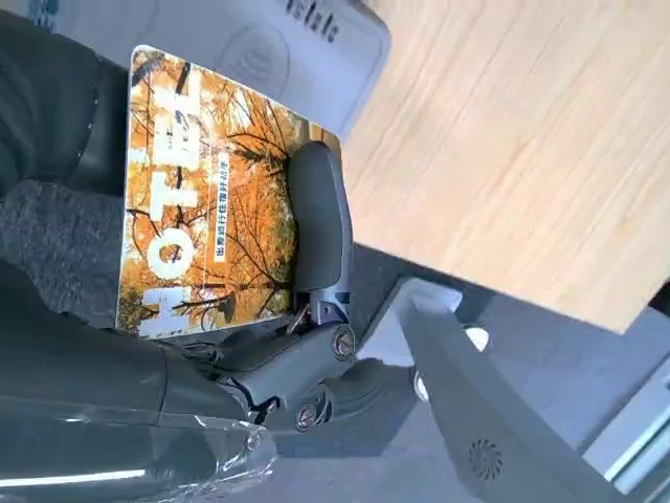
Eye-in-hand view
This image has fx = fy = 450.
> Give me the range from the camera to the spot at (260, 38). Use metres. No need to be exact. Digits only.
0.17
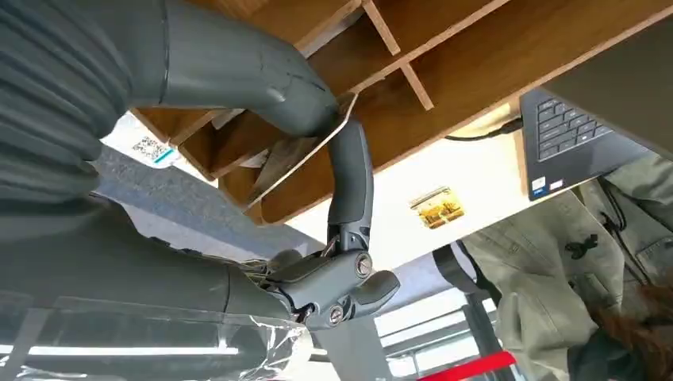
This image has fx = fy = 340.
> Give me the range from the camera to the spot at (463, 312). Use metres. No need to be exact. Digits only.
3.56
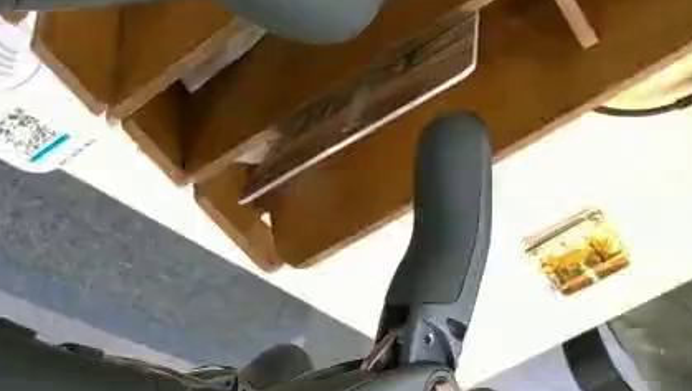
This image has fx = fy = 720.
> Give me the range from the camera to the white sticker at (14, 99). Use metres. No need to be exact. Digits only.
0.27
